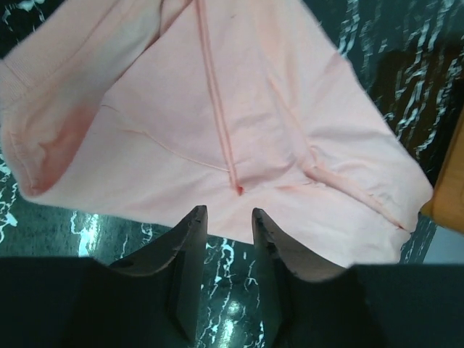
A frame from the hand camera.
Advance the TCP 3.2 inches along its approach direction: would it remain short of the shirt at (218, 109)?
Yes
Relative to my gripper, is the shirt at (218, 109) on the left or the right?
left
